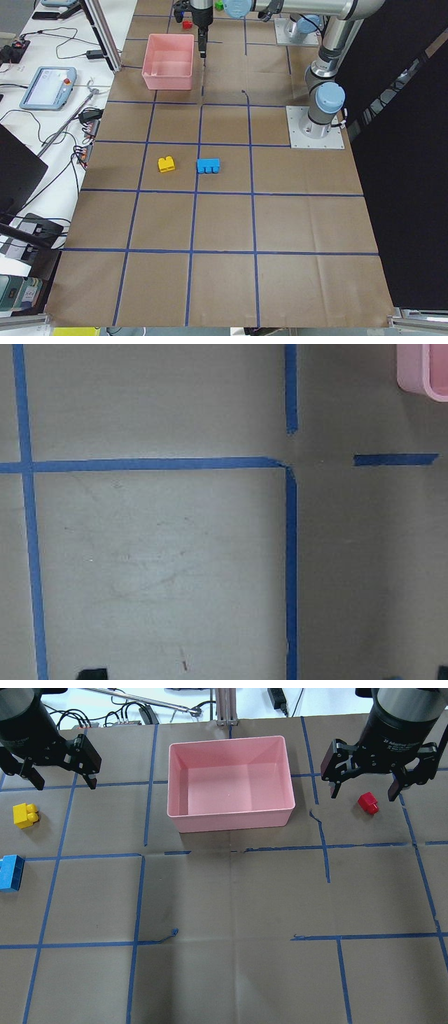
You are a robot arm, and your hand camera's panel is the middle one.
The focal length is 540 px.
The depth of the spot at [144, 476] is 48.5 cm.
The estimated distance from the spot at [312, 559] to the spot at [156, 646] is 17.0 cm.
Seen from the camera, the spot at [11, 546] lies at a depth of 50.5 cm.
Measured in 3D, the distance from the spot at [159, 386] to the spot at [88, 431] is 7.6 cm.
